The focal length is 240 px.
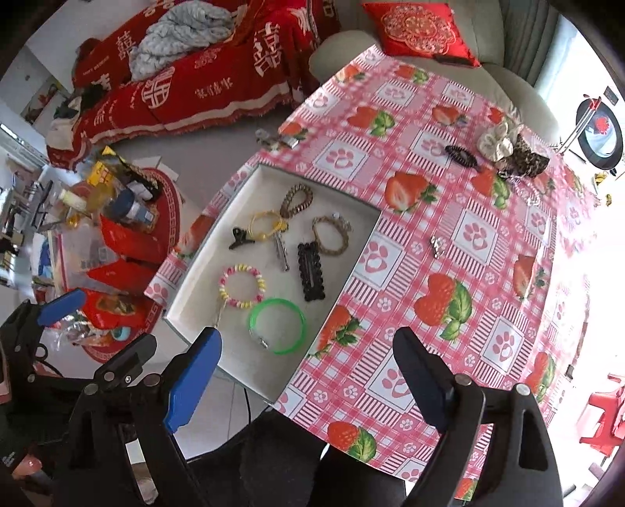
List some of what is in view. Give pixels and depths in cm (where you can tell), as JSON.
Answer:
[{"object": "red plastic chair", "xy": [608, 414]}, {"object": "small silver trinket", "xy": [436, 246], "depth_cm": 31.0}]

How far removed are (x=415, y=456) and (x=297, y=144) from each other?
1.823 feet

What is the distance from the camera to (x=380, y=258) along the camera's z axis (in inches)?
12.71

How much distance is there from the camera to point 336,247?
33.2 cm

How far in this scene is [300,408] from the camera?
0.289 metres

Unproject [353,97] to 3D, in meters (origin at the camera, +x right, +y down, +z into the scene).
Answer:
(0.100, -0.359, 0.413)

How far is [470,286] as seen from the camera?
29.0 centimetres

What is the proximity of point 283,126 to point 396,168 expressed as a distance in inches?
9.03

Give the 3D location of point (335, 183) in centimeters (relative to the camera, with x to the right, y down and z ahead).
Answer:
(4.7, -13.1, 36.4)

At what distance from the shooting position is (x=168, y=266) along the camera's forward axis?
35.0 cm

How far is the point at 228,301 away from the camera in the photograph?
13.02 inches

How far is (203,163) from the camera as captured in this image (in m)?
1.112

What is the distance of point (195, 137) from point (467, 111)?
1379mm

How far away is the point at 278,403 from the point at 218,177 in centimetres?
106.9

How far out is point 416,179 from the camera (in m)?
0.342

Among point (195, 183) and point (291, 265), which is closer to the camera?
point (291, 265)

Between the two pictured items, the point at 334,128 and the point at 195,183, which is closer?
the point at 334,128

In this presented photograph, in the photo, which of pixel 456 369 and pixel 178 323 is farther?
pixel 178 323
